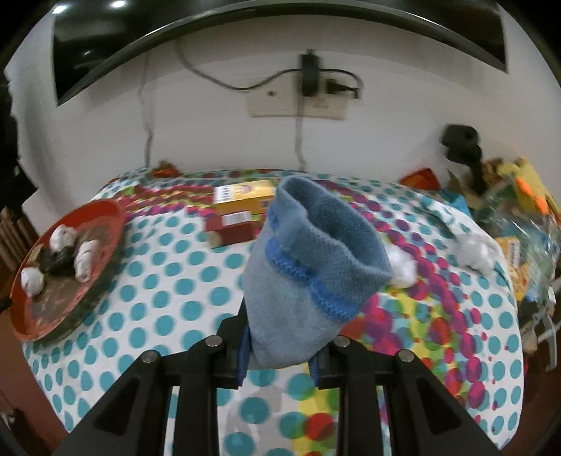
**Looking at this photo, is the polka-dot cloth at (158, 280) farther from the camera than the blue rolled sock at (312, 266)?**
Yes.

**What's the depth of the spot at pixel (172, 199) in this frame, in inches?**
14.3

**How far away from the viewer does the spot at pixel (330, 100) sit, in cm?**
30.3

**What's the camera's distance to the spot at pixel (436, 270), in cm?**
22.1

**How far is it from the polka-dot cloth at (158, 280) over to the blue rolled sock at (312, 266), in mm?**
237

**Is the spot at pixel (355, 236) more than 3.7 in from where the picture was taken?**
No.

